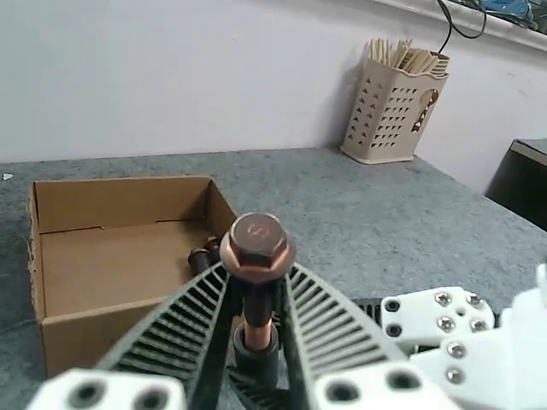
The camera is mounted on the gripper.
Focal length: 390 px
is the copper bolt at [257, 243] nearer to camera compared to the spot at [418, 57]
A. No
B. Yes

B

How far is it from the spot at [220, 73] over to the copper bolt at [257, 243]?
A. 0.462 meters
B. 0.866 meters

A

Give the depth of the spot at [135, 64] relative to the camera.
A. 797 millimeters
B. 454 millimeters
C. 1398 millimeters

B

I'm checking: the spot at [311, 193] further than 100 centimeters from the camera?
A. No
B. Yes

A

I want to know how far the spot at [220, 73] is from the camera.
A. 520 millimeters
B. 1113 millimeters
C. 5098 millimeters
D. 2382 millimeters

A

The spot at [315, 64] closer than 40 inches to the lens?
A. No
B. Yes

B

